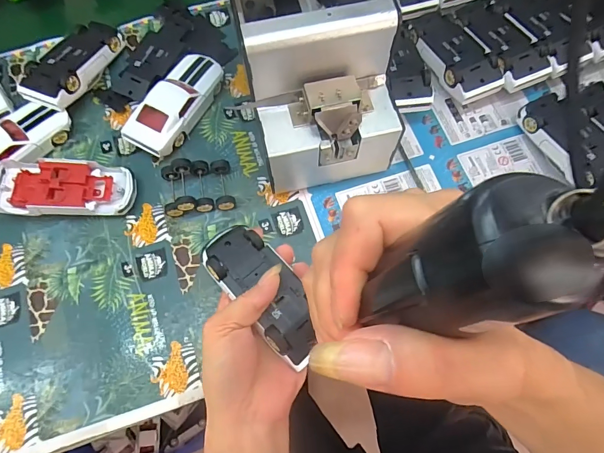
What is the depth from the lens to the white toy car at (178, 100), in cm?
41.7
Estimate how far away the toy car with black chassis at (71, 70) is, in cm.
43.1
